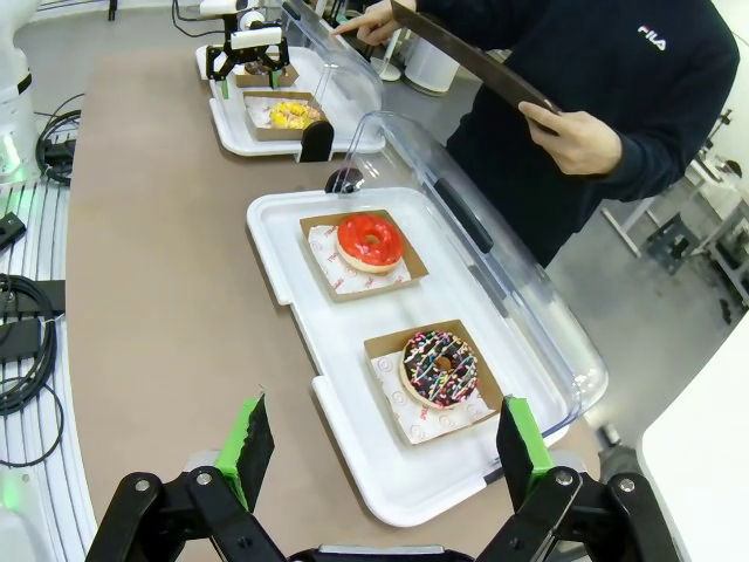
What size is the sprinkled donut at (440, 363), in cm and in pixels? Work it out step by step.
Physical span ≈ 9.1 cm
Edges: (438, 331), (438, 408)
Apparent span = 408 − 331 = 77 px
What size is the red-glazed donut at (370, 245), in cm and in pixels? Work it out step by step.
Physical span ≈ 8.9 cm
Edges: (337, 244), (402, 244)
Apparent span = 402 − 337 = 65 px
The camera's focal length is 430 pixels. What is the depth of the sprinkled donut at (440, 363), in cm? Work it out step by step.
Depth = focal length × physical span ÷ apparent span = 430 × 9.1 ÷ 77 = 50.8 cm
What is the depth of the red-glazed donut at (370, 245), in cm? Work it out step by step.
Depth = focal length × physical span ÷ apparent span = 430 × 8.9 ÷ 65 = 58.9 cm
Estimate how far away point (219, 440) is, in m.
0.385
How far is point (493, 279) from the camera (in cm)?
38.9
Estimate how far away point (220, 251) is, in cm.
52.5
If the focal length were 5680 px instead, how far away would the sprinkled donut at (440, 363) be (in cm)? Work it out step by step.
Depth = focal length × physical span ÷ apparent span = 5680 × 9.1 ÷ 77 = 671.3 cm
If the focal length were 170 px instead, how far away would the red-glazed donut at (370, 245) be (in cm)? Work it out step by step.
Depth = focal length × physical span ÷ apparent span = 170 × 8.9 ÷ 65 = 23.3 cm
